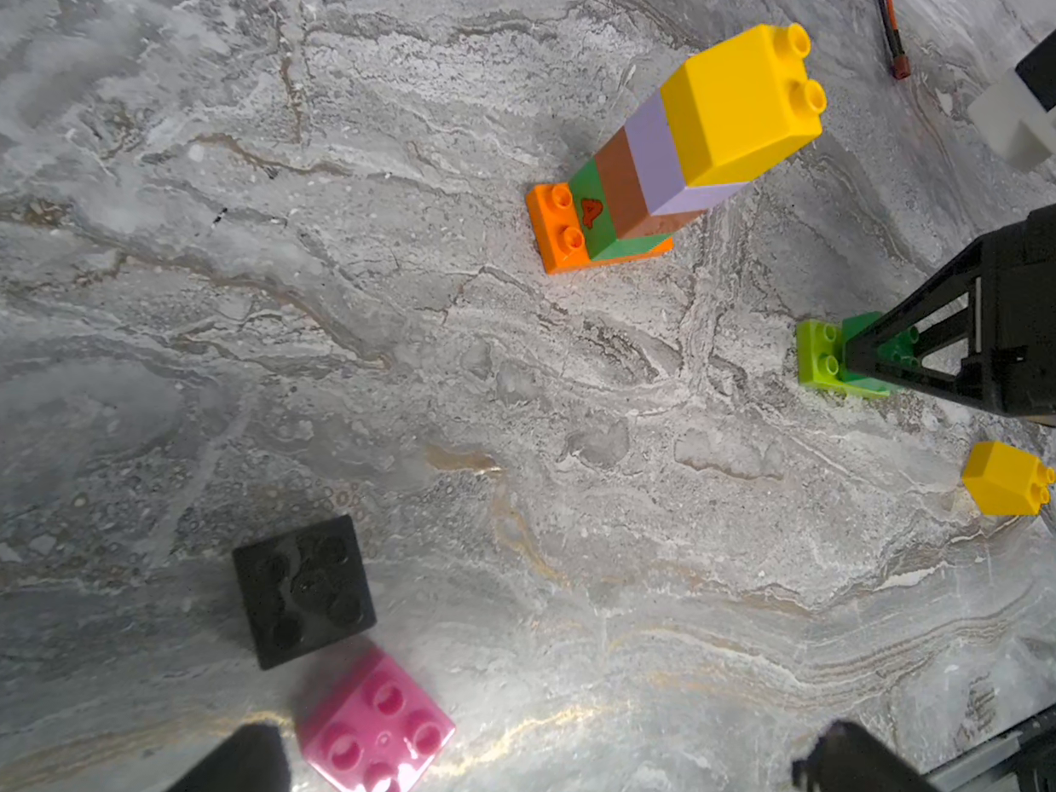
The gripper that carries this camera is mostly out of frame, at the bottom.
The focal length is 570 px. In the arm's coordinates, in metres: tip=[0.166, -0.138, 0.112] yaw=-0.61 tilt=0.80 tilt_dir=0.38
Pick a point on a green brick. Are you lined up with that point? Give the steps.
Green brick: at (596, 220)
Spot straight below the gripper: (393, 652)
Gap right in the image ≈ 0.065 m
Gap up in the image ≈ 0.147 m
Image right, in the arm's axes = (cos(yaw), sin(yaw)) = (cos(-0.61), sin(-0.61)) = (0.820, -0.573)
Image up, in the arm's axes = (-sin(yaw), cos(yaw)) = (0.573, 0.820)
Move = gap right * image right + gap up * image up = 0.065 * (0.820, -0.573) + 0.147 * (0.573, 0.820) = (0.138, 0.083) m
New position = tip + move = (0.166, -0.138) + (0.138, 0.083) = (0.304, -0.055) m
Distance to move = sqrt(0.138^2 + 0.083^2) = 0.161 m
Lined up (within 0.02 m)? 0.161 >= 0.02, so no
